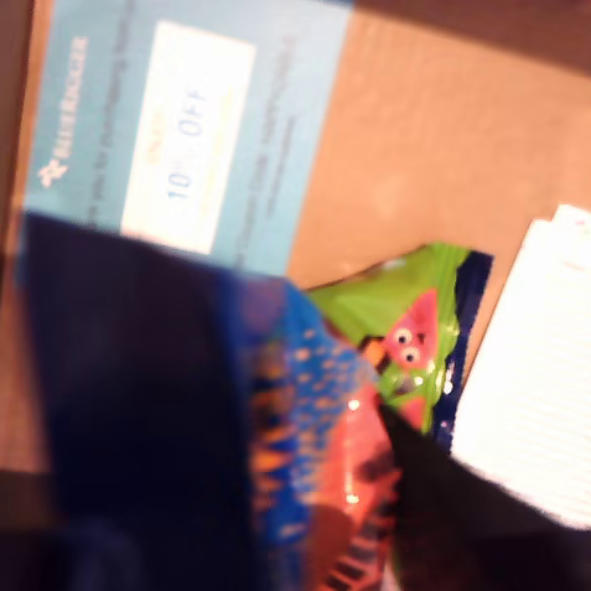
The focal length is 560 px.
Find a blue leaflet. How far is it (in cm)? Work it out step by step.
Position in the image: (188, 120)
Endpoints: (41, 87), (318, 136)
Apparent size = √((318 - 41)² + (136 - 87)²) = 281 px
True size ≈ 6.2 cm
Depth = focal length · true size / apparent size = 560 · 6.2 / 281 = 12.4 cm
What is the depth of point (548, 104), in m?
0.14
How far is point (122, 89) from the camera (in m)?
0.12
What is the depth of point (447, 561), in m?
0.09
